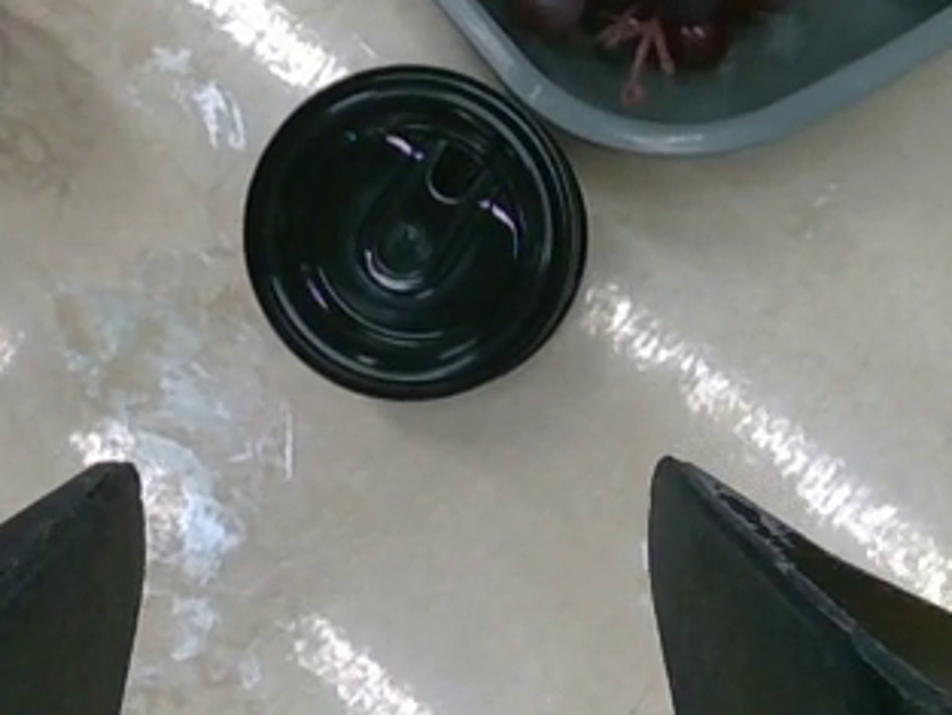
(1) distance camera the black lid at column 418, row 235
(in centimetres)
Solution: 34.0 centimetres.
(2) Hey, how wide's the black lid at column 418, row 235 in centimetres?
Solution: 9.2 centimetres.
